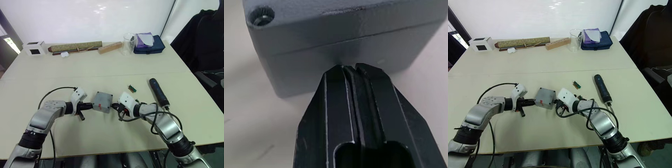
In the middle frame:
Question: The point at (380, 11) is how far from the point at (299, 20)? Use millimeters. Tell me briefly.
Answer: From the point at (299, 20) to the point at (380, 11) it is 25 millimeters.

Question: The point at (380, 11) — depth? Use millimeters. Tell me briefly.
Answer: The depth of the point at (380, 11) is 74 millimeters.

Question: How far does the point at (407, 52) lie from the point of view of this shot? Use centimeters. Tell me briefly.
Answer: Measured from the camera, the point at (407, 52) is 10 centimeters away.

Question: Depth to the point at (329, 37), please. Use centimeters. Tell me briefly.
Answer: In this image, the depth of the point at (329, 37) is roughly 8 centimeters.

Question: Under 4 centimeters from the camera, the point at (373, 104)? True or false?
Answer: False.

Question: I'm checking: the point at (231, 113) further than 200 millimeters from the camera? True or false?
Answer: False.

